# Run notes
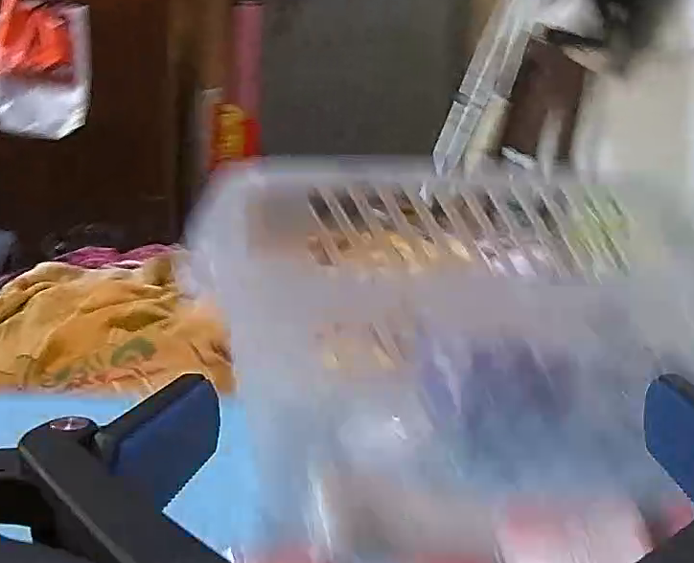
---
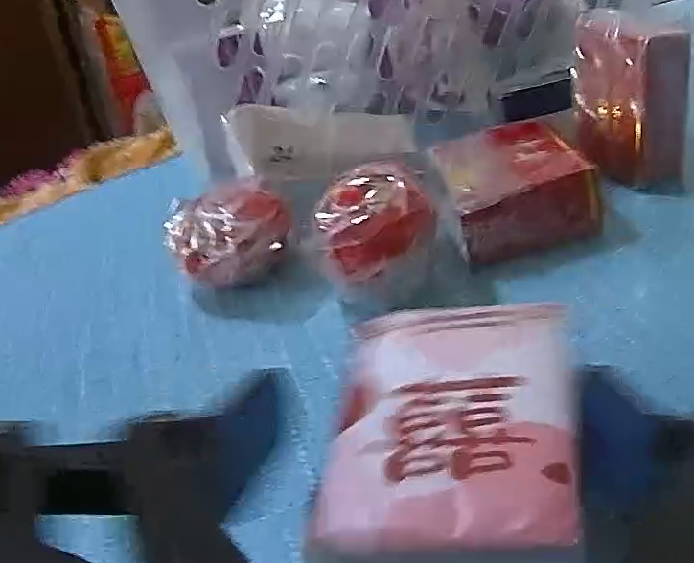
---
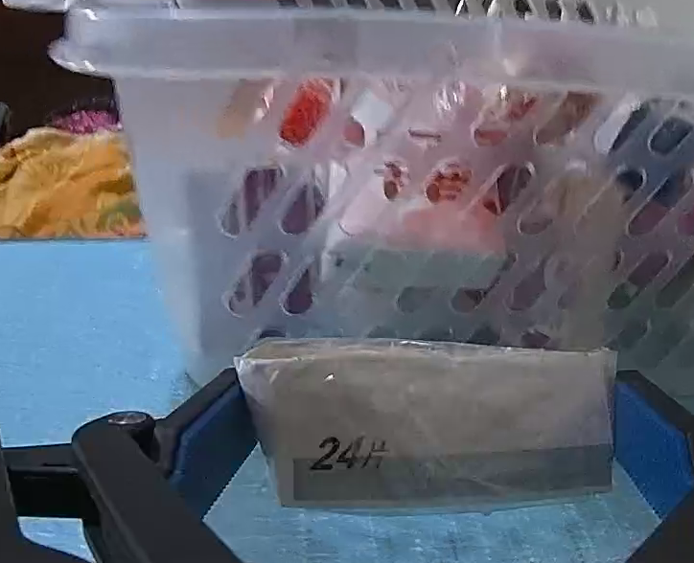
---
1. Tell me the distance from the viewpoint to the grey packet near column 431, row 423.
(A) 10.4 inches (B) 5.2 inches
B
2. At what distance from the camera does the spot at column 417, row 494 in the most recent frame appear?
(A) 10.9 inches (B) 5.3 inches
B
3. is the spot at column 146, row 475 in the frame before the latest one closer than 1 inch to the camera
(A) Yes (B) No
B
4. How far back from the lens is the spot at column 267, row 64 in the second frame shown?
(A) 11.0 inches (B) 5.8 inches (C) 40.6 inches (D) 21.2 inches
A
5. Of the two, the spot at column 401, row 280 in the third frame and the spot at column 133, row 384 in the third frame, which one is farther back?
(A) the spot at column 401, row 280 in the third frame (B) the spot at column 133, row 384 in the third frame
B
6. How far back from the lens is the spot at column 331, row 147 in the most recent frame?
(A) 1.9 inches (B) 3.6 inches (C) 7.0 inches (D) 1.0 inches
C
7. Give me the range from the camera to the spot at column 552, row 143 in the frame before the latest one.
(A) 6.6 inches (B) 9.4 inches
B
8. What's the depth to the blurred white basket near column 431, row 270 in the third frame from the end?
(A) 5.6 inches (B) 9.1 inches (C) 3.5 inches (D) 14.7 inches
B
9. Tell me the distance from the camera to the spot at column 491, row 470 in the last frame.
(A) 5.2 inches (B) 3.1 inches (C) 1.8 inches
A
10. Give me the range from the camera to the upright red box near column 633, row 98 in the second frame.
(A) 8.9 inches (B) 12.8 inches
A
